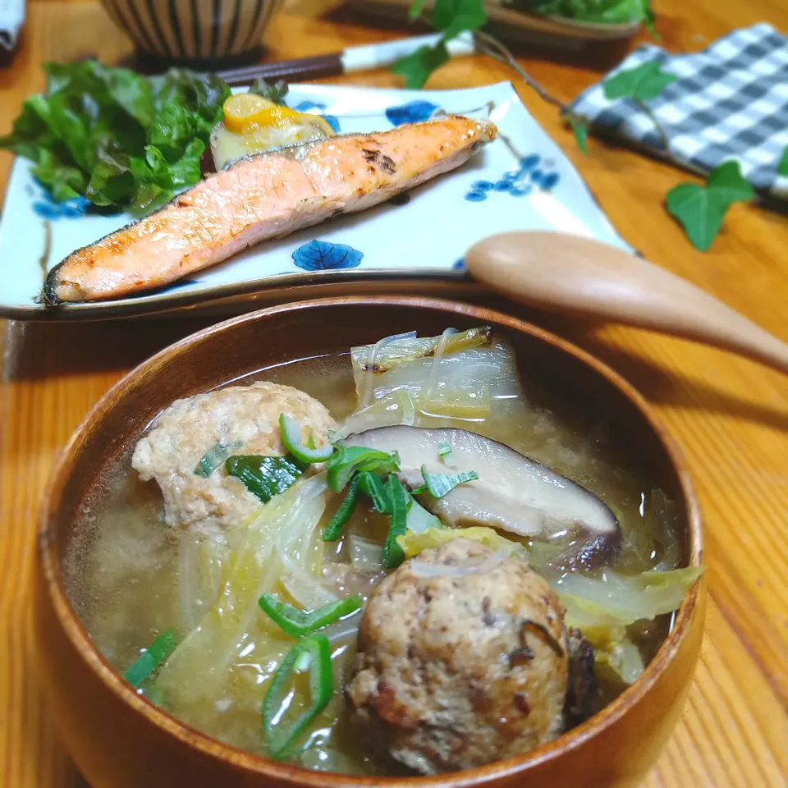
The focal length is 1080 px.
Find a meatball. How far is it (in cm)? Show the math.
Pixel: (460, 662)
Edges: (393, 756), (528, 564)
Size in pixels = sqrt((528 - 393)**2 + (756 - 564)**2) = 235 px
Physical size ~ 4.6 cm
Depth = focal length * physical size / size in pixels = 1080 * 4.6 / 235 = 21.1 cm
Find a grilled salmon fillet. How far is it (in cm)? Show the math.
Pixel: (263, 204)
Edges: (43, 290), (487, 122)
Size in pixels = sqrt((487 - 43)**2 + (290 - 122)**2) = 475 px
Physical size ~ 15.0 cm
Depth = focal length * physical size / size in pixels = 1080 * 15.0 / 475 = 34.1 cm
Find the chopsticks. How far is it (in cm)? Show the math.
Pixel: (345, 60)
Edges: (222, 77), (473, 40)
Size in pixels = sqrt((473 - 222)**2 + (77 - 40)**2) = 254 px
Physical size ~ 10.5 cm
Depth = focal length * physical size / size in pixels = 1080 * 10.5 / 254 = 44.6 cm
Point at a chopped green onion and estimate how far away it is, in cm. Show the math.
Pixel: (284, 689)
Edges: (271, 755), (323, 635)
Size in pixels = sqrt((323 - 271)**2 + (755 - 635)**2) = 131 px
Physical size ~ 2.7 cm
Depth = focal length * physical size / size in pixels = 1080 * 2.7 / 131 = 22.3 cm
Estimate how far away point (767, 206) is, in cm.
39.6
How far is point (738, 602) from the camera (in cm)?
27.2
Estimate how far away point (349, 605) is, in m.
0.23
